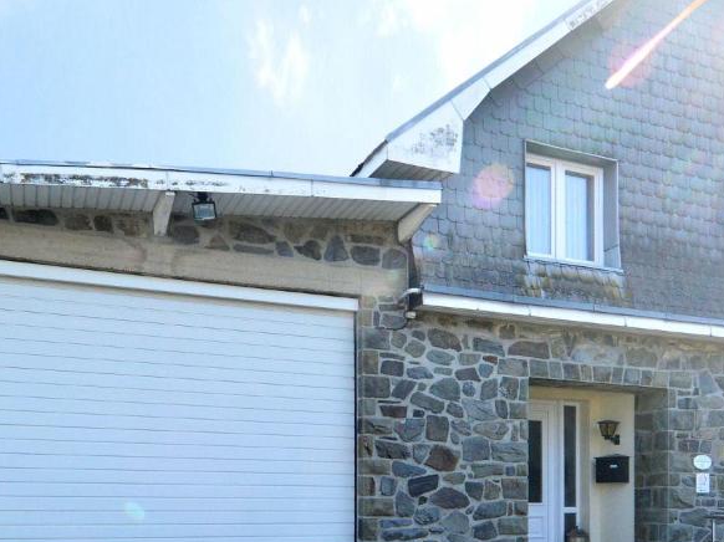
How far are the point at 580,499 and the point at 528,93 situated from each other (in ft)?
16.6

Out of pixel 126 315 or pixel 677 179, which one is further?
pixel 677 179

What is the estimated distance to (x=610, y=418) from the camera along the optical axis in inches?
440

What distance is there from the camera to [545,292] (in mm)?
9689

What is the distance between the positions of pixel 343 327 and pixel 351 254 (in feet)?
2.34

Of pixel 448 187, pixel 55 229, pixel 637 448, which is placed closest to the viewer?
pixel 55 229

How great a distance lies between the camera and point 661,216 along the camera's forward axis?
10664 mm

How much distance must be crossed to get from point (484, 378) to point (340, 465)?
5.79 feet

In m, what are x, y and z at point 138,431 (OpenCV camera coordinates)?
(-1.93, 1.39, 7.75)

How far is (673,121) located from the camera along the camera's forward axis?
11.0 meters

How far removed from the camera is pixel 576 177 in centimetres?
1058

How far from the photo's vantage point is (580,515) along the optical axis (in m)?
11.3

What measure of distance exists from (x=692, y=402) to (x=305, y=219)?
5.25m

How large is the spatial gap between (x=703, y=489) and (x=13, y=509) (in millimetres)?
7577

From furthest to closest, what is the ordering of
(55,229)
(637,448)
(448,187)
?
(637,448) > (448,187) > (55,229)

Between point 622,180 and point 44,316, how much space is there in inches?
258

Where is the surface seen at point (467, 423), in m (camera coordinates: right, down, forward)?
(1.05, 1.52, 9.05)

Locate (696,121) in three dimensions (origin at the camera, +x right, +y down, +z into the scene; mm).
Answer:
(4073, -1832, 11117)

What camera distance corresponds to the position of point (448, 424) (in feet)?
29.3

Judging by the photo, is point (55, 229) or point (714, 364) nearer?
point (55, 229)

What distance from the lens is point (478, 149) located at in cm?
950

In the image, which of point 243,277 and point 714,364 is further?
point 714,364

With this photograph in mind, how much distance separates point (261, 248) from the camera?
8.25 metres
